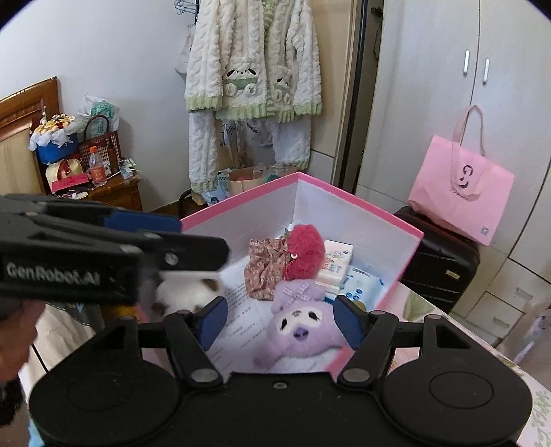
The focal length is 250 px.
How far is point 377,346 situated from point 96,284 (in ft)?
0.302

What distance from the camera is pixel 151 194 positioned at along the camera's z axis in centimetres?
139.8

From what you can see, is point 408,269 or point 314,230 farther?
point 408,269

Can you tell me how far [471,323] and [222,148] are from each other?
1.586 meters

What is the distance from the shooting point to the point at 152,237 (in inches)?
3.96

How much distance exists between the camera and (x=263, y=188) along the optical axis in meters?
0.335

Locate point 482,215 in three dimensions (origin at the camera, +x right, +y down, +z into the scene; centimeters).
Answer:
(62.2, -8.9, 60.2)

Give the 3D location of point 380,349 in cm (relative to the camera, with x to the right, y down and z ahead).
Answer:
(3.0, 3.1, 6.8)

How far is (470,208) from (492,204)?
0.255 ft

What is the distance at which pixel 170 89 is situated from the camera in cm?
112.8

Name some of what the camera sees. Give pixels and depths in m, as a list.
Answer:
- white plush (188,296): 0.235 m
- pink box (375,220): 0.320 m

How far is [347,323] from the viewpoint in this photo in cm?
11.5

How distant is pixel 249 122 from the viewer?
4.122ft

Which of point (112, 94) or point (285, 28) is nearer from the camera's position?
point (285, 28)

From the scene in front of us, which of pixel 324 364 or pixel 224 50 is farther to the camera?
pixel 224 50

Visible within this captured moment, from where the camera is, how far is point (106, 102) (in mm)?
867

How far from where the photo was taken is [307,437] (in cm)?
3.8

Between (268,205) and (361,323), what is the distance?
0.907 feet
